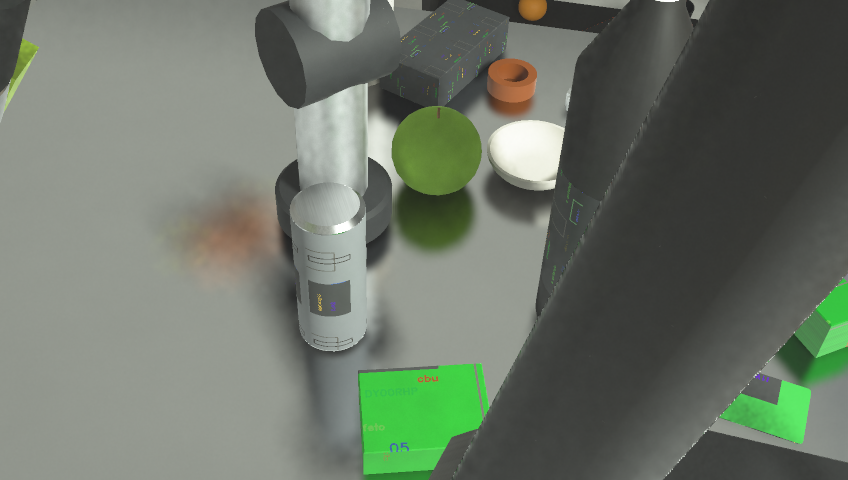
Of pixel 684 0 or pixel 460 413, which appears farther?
pixel 460 413

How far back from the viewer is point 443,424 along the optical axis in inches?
27.49

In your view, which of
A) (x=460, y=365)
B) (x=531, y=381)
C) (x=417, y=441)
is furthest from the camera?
(x=460, y=365)

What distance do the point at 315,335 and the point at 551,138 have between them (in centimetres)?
32.4

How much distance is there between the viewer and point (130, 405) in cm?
73.4

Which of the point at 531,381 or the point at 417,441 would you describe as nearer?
the point at 531,381

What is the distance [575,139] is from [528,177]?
10.07 inches

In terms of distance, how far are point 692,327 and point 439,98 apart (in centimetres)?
72.2

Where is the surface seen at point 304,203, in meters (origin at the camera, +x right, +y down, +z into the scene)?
(-0.083, -0.025, 0.697)

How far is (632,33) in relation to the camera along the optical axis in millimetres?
612

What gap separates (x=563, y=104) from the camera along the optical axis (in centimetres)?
101.0

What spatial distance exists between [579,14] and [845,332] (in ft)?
5.552

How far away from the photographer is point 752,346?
289 millimetres

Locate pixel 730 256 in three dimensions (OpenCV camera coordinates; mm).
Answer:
(80, 4, 262)

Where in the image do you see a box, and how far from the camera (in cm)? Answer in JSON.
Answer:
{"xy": [447, 52], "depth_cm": 99.7}

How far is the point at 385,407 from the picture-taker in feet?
2.319

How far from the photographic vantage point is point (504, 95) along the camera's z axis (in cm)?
100.5

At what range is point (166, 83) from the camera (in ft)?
3.323
